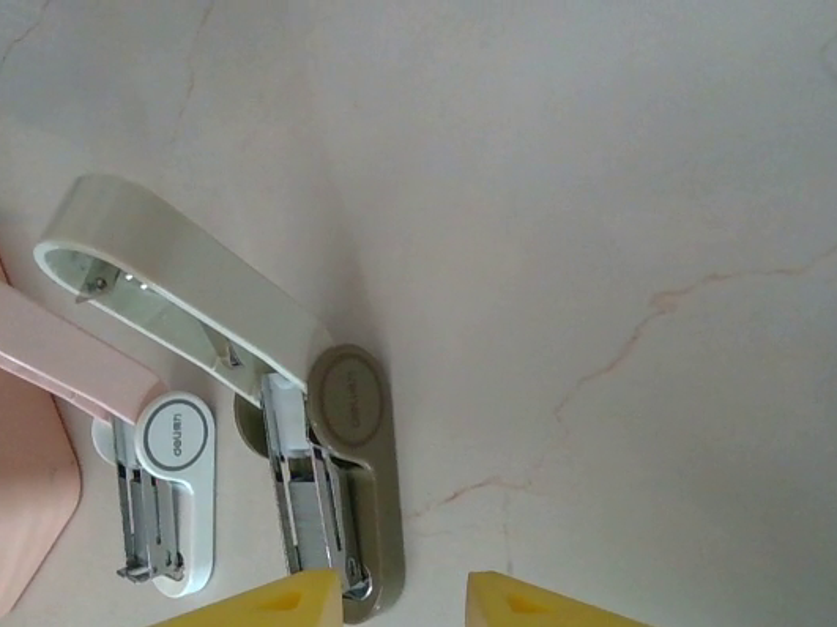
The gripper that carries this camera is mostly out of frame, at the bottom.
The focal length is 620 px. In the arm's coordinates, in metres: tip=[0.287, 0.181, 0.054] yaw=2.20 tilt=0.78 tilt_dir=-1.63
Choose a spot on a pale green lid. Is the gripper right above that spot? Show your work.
Pale green lid: pixel (186, 265)
Where the gripper would land: (528, 542)
Offset right in the image ~ -0.044 m
Offset up in the image ~ 0.054 m
Image right, in the arm's axes = (cos(yaw), sin(yaw)) = (cos(2.20), sin(2.20)) = (-0.589, 0.808)
Image up, in the arm's axes = (-sin(yaw), cos(yaw)) = (-0.808, -0.589)
Move = offset right * image right + offset up * image up = -0.044 * (-0.589, 0.808) + 0.054 * (-0.808, -0.589) = (-0.018, -0.067) m
Target = tip + move = (0.287, 0.181) + (-0.018, -0.067) = (0.269, 0.114) m
Distance to move = sqrt((-0.018)**2 + (-0.067)**2) = 0.069 m
Lined up (within 0.02 m)? 0.069 >= 0.02, so no
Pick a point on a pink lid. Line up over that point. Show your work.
Pink lid: pixel (52, 348)
Where the gripper would land: (528, 542)
Offset right in the image ~ -0.105 m
Offset up in the image ~ 0.041 m
Image right, in the arm's axes = (cos(yaw), sin(yaw)) = (cos(2.20), sin(2.20)) = (-0.589, 0.808)
Image up, in the arm's axes = (-sin(yaw), cos(yaw)) = (-0.808, -0.589)
Move = offset right * image right + offset up * image up = -0.105 * (-0.589, 0.808) + 0.041 * (-0.808, -0.589) = (0.029, -0.109) m
Target = tip + move = (0.287, 0.181) + (0.029, -0.109) = (0.316, 0.072) m
Distance to move = sqrt(0.029**2 + (-0.109)**2) = 0.113 m
Lined up before the move (within 0.02 m)? 0.113 >= 0.02, so no
